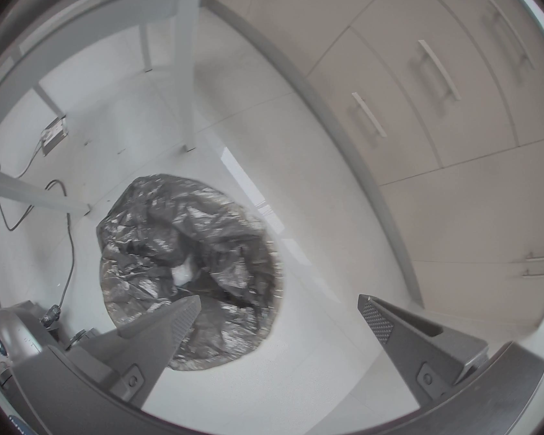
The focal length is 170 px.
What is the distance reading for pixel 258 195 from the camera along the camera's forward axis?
0.47 m

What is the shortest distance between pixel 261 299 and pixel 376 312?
16.3 centimetres

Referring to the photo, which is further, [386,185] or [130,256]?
[386,185]

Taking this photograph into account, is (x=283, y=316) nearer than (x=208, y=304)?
No

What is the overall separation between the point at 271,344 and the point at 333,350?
279mm

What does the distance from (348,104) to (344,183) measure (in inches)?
11.16

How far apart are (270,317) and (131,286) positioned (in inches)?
6.71

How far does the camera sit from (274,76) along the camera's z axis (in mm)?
540

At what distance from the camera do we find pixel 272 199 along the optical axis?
0.48 metres

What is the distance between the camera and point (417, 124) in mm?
301

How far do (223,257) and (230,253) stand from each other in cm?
1.2

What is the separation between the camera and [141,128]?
1.194 ft

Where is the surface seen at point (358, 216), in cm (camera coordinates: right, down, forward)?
(33.8, -0.4, 60.8)

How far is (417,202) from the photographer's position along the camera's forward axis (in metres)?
0.43

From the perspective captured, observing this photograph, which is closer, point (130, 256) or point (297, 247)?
point (130, 256)

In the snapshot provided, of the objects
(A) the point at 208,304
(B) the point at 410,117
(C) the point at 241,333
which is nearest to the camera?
(C) the point at 241,333

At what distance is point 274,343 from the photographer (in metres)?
0.44

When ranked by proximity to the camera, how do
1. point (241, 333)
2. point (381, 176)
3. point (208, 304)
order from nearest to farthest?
point (241, 333)
point (208, 304)
point (381, 176)

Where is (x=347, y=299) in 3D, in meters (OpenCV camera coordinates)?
(0.282, 0.307, 0.554)

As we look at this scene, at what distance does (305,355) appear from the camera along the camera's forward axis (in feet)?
1.54

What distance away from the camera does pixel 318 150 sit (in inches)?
22.37

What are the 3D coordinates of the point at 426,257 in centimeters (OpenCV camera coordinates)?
(59.9, 15.7, 49.3)

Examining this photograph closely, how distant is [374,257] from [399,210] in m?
0.24
